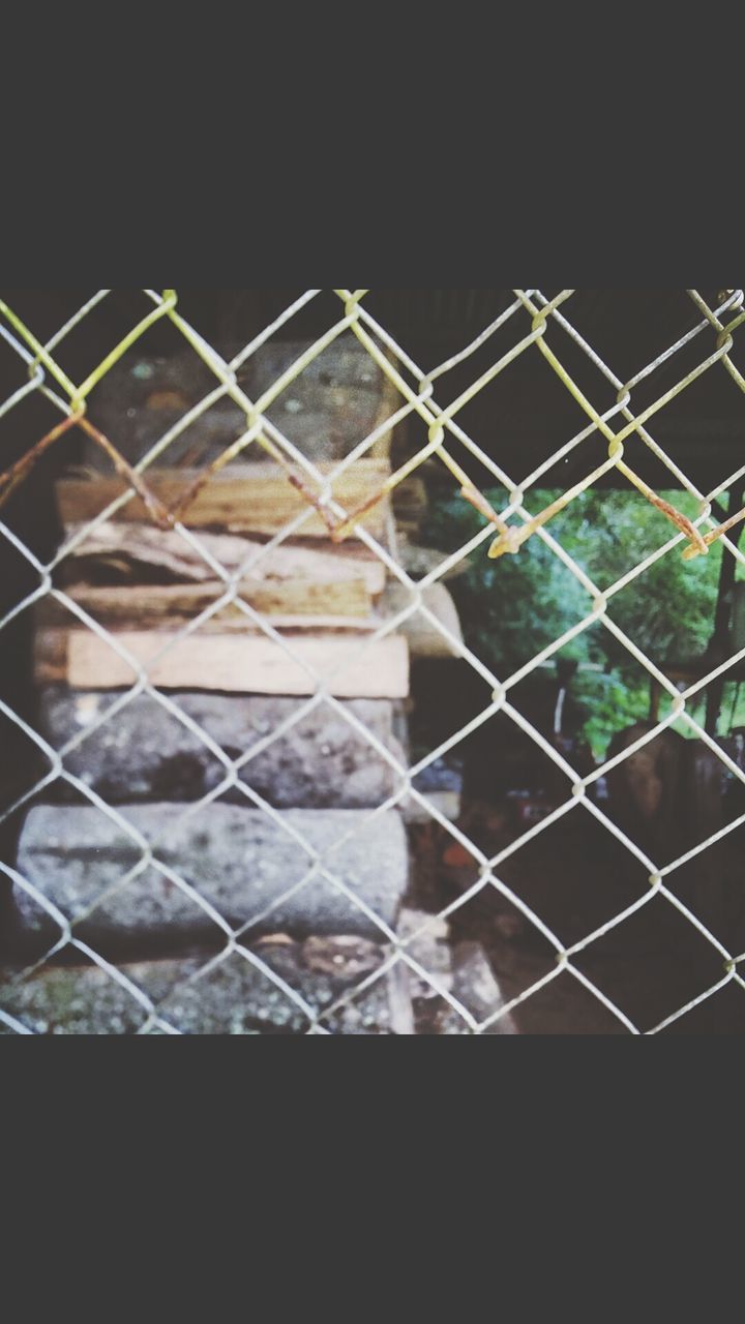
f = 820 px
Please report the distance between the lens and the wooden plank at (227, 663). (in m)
Relative to the camera, the wooden plank at (227, 663) sits at a depth of 0.821 metres.
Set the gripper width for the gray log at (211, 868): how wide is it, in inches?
The gray log at (211, 868) measures 5.2 inches across.
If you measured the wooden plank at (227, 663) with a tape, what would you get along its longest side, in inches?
In the real world, the longest dimension of the wooden plank at (227, 663) is about 14.7 inches.
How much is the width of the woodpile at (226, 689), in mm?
Side to side, the width of the woodpile at (226, 689) is about 371 millimetres.
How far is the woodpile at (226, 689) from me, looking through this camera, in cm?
Seen from the camera, the woodpile at (226, 689) lies at a depth of 82.3 centimetres.
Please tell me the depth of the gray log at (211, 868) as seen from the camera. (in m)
In camera coordinates, the gray log at (211, 868) has a depth of 0.816 metres.
